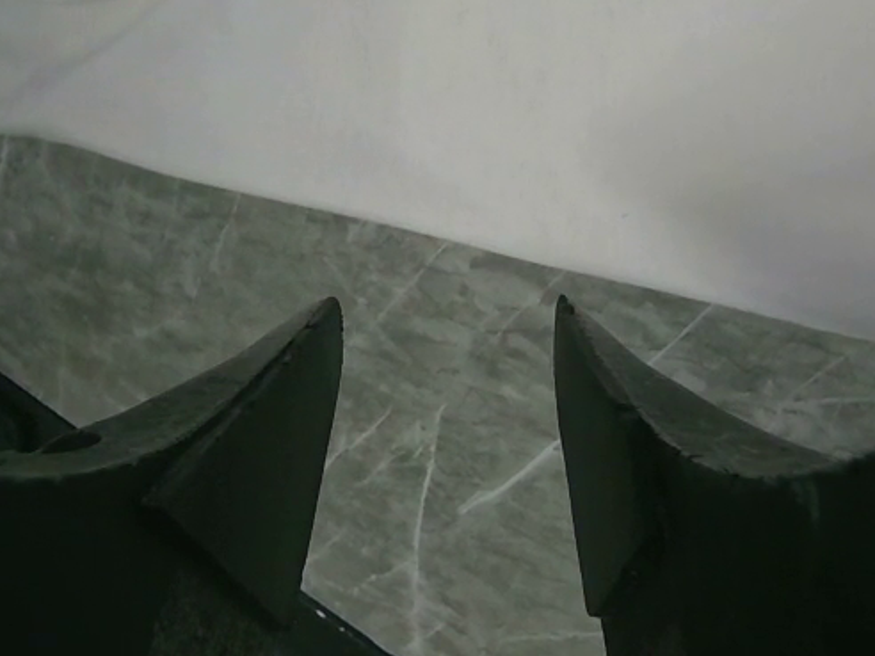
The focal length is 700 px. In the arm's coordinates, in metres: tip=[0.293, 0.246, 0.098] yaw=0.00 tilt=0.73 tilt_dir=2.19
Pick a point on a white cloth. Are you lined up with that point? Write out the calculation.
White cloth: at (722, 75)
Spot straight below the gripper: (578, 218)
Offset right in the picture: about 0.039 m
Offset up in the picture: about 0.046 m
Picture right, in the arm's axes = (cos(yaw), sin(yaw)) = (cos(0.00), sin(0.00)) = (1.000, 0.000)
Picture up, in the arm's axes = (-sin(yaw), cos(yaw)) = (0.000, 1.000)
Move = offset right * picture right + offset up * picture up = 0.039 * (1.000, 0.000) + 0.046 * (0.000, 1.000) = (0.039, 0.046) m
New position = tip + move = (0.293, 0.246) + (0.039, 0.046) = (0.332, 0.292) m
Distance to move = sqrt(0.039^2 + 0.046^2) = 0.060 m
Lined up (within 0.02 m)? 0.060 >= 0.02, so no
